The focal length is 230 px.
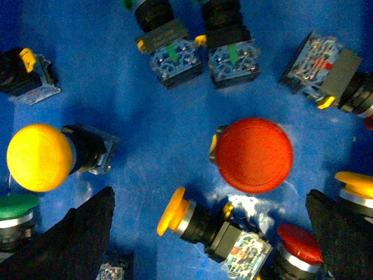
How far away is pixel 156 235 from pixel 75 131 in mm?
105

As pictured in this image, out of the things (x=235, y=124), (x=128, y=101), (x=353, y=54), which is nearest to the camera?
(x=235, y=124)

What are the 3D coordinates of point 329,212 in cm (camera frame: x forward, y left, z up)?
(8.4, -5.2, -2.5)

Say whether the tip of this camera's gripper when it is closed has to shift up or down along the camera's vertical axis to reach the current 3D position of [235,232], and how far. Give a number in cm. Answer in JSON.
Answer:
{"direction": "down", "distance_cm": 3.9}

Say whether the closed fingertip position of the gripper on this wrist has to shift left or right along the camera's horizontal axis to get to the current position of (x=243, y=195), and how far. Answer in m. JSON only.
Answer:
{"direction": "right", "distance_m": 0.037}

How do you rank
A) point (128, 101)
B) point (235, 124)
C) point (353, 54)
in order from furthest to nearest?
1. point (128, 101)
2. point (353, 54)
3. point (235, 124)

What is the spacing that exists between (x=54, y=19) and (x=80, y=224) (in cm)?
20.7

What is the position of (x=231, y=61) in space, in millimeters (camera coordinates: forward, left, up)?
(161, -31, 57)

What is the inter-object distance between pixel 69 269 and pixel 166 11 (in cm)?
16.7

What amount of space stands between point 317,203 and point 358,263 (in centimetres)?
2.4

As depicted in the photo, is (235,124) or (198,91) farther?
(198,91)

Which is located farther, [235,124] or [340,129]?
[340,129]

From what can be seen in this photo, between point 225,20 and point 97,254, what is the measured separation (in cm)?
15.7

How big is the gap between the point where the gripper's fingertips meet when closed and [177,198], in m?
0.069

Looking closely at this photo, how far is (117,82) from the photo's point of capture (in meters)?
0.198

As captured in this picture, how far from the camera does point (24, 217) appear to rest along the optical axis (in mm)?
182

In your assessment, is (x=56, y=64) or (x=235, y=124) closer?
(x=235, y=124)

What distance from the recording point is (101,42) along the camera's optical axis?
201mm

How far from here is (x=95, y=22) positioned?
20.2cm

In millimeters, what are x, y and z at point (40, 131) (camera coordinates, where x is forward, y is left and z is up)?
(122, 77, 6)

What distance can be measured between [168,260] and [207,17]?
19.3 centimetres

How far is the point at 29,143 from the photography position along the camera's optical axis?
12.2cm

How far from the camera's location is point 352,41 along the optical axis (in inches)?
7.16

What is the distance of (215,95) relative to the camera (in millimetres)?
191

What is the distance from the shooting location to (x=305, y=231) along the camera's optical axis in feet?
0.570

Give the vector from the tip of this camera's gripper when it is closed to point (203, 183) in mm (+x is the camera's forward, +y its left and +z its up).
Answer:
(88, -5, -12)

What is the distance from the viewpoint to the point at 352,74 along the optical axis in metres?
0.153
